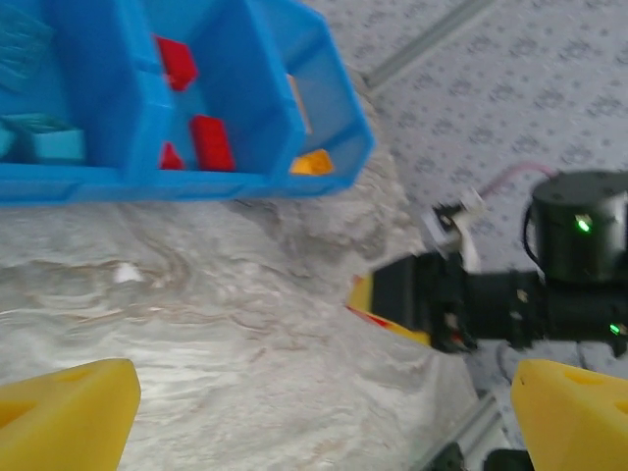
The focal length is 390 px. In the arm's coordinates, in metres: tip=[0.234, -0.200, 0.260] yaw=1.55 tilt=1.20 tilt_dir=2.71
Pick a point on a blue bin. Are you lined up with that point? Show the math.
Blue bin: at (99, 80)
Going straight down, the gripper lands at: (39, 442)
Error right in the image ≈ -0.061 m, after correcting for the viewing angle (in raw pixels, the point is right of the landing spot)
Error up in the image ≈ 0.239 m
Image right, in the arm's axes = (cos(yaw), sin(yaw)) = (cos(1.55), sin(1.55)) = (0.021, 1.000)
Image up, in the arm's axes = (-sin(yaw), cos(yaw)) = (-1.000, 0.021)
Move = error right · image right + error up · image up = -0.061 · (0.021, 1.000) + 0.239 · (-1.000, 0.021) = (-0.240, -0.056) m
Target = tip + move = (0.234, -0.200) + (-0.240, -0.056) = (-0.006, -0.256) m
Distance to move = √((-0.240)² + (-0.056)²) = 0.246 m
Lined up (within 0.02 m)? 0.246 ≥ 0.02, so no
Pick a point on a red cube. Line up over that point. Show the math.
Red cube: at (180, 66)
Going straight down, the gripper lands at: (39, 442)
Error right in the image ≈ -0.003 m
Error up in the image ≈ 0.348 m
Image right, in the arm's axes = (cos(yaw), sin(yaw)) = (cos(1.55), sin(1.55)) = (0.021, 1.000)
Image up, in the arm's axes = (-sin(yaw), cos(yaw)) = (-1.000, 0.021)
Move = error right · image right + error up · image up = -0.003 · (0.021, 1.000) + 0.348 · (-1.000, 0.021) = (-0.348, 0.004) m
Target = tip + move = (0.234, -0.200) + (-0.348, 0.004) = (-0.114, -0.196) m
Distance to move = √((-0.348)² + 0.004²) = 0.348 m
Lined up to begin with (within 0.02 m)? 0.348 ≥ 0.02, so no
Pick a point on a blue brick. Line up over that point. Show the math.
Blue brick: at (46, 141)
Going straight down, the gripper lands at: (39, 442)
Error right in the image ≈ -0.072 m
Error up in the image ≈ 0.184 m
Image right, in the arm's axes = (cos(yaw), sin(yaw)) = (cos(1.55), sin(1.55)) = (0.021, 1.000)
Image up, in the arm's axes = (-sin(yaw), cos(yaw)) = (-1.000, 0.021)
Move = error right · image right + error up · image up = -0.072 · (0.021, 1.000) + 0.184 · (-1.000, 0.021) = (-0.186, -0.068) m
Target = tip + move = (0.234, -0.200) + (-0.186, -0.068) = (0.048, -0.268) m
Distance to move = √((-0.186)² + (-0.068)²) = 0.198 m
Lined up to begin with (within 0.02 m)? 0.198 ≥ 0.02, so no
